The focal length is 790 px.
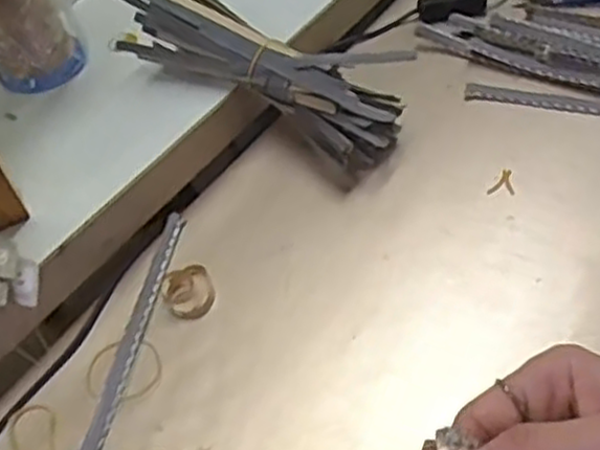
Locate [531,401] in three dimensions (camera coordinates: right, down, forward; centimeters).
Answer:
(8.5, 6.5, 28.3)

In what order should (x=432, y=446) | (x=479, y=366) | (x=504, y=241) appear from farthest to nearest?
(x=504, y=241), (x=479, y=366), (x=432, y=446)

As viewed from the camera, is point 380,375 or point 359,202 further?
point 359,202

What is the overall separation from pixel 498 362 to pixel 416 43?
0.990 feet

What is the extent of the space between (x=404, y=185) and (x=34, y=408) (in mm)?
283

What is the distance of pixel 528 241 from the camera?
517 millimetres

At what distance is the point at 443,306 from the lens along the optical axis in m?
0.50

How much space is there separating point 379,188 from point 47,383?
25.5cm

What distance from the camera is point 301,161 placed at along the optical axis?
61.0 cm

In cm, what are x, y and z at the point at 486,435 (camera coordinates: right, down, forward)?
(6.7, 7.5, 27.9)

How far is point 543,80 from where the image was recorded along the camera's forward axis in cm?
60.9

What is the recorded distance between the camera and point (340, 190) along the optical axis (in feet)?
1.93

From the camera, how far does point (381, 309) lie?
515 mm

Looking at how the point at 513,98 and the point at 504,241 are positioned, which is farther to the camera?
the point at 513,98

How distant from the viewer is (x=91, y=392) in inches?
19.93

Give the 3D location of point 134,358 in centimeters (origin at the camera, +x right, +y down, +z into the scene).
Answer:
(-10.2, 8.4, 51.8)

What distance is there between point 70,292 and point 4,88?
0.21m

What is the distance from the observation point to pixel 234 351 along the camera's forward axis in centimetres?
51.5

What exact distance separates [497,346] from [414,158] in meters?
0.17

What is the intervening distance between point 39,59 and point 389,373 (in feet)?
1.17

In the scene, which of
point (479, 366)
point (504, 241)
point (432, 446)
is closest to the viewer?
point (432, 446)

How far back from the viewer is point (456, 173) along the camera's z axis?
1.883ft

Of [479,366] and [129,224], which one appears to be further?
[129,224]
